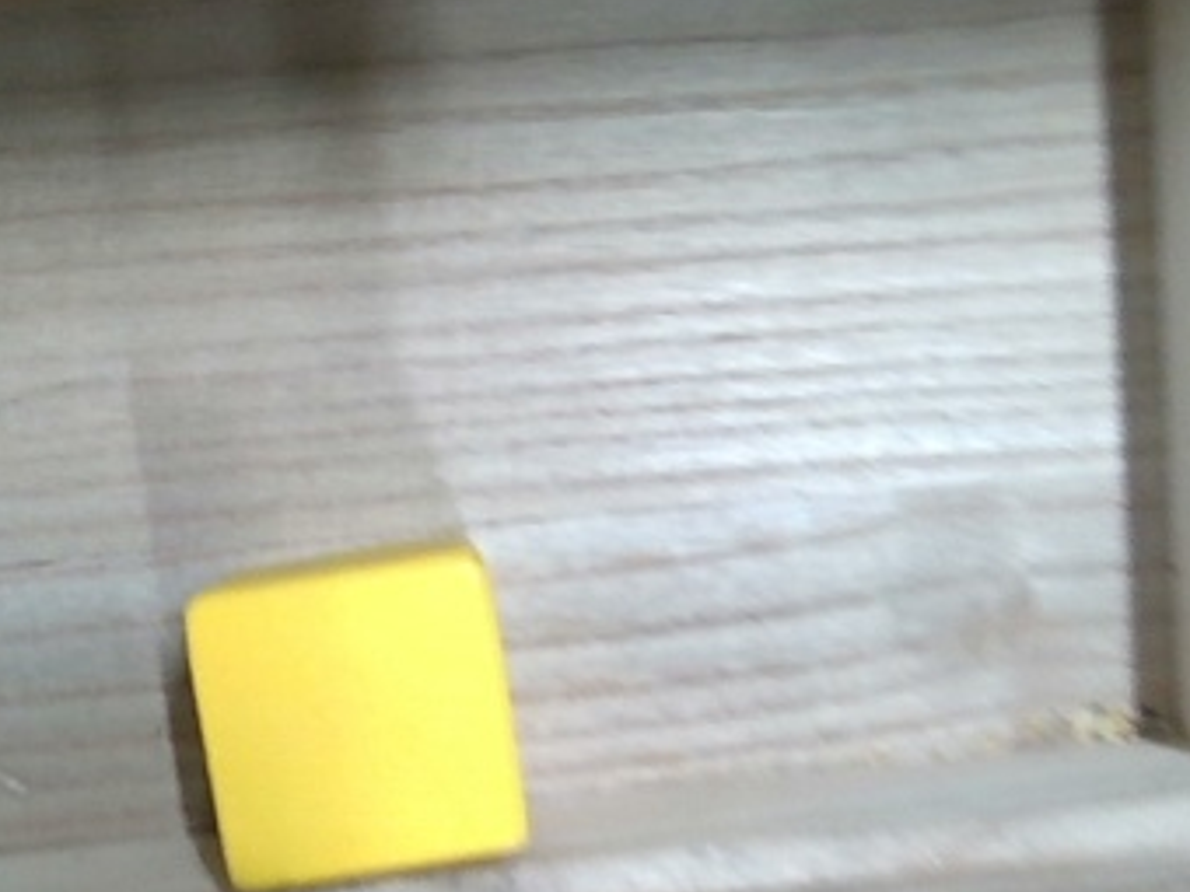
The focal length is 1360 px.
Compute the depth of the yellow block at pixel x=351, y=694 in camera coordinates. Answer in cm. About 21.7 cm
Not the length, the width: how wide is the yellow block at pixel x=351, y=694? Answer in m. About 0.050 m
